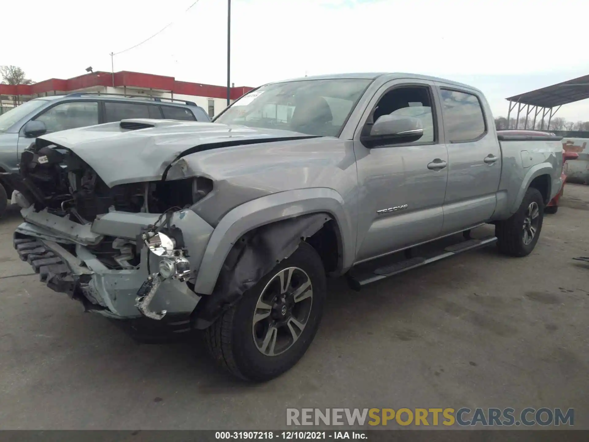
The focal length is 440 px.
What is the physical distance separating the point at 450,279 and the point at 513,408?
7.21 feet

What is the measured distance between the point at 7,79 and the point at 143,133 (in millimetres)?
58203

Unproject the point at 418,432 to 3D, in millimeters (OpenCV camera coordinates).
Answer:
(650, 1107, 2322)

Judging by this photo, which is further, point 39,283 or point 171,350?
point 39,283

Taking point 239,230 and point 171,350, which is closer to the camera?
point 239,230

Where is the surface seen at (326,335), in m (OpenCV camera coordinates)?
(0.24, 0.85, 3.29)

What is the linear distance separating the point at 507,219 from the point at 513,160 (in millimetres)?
733

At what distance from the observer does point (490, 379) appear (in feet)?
9.20

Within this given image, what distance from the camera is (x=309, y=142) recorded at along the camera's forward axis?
2.84 m

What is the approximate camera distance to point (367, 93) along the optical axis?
331 cm

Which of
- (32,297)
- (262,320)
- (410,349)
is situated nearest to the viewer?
(262,320)

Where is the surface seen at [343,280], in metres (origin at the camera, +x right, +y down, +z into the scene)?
(0.49, 0.60, 4.49)

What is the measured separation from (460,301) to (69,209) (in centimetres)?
329

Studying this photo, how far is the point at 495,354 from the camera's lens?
3105 mm

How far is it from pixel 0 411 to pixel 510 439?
267cm

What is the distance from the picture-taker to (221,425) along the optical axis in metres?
2.29

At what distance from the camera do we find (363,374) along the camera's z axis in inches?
110

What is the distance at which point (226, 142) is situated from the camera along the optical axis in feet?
8.23

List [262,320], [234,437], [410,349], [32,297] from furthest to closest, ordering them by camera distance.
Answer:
[32,297]
[410,349]
[262,320]
[234,437]

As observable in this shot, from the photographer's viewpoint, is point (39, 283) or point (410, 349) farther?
point (39, 283)

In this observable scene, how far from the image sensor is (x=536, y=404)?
8.41 ft

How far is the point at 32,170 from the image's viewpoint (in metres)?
2.82

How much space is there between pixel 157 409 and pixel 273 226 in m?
1.17
